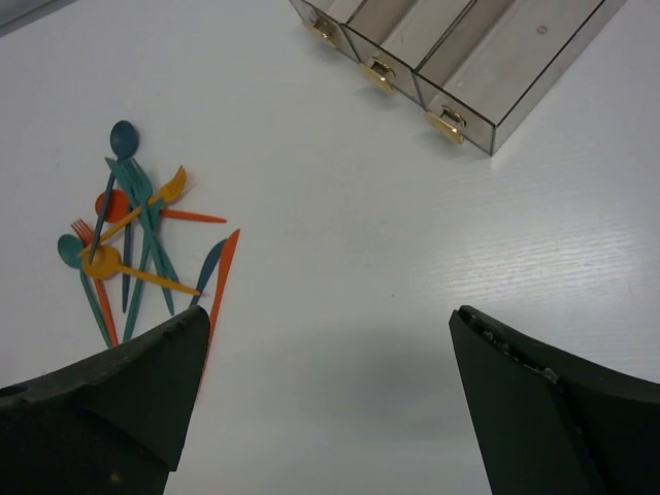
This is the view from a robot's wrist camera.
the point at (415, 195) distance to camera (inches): 14
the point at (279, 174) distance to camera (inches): 16
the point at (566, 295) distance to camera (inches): 12
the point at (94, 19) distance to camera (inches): 21
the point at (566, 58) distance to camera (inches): 12
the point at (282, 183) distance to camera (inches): 16
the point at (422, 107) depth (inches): 14
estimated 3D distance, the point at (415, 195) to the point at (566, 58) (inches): 6
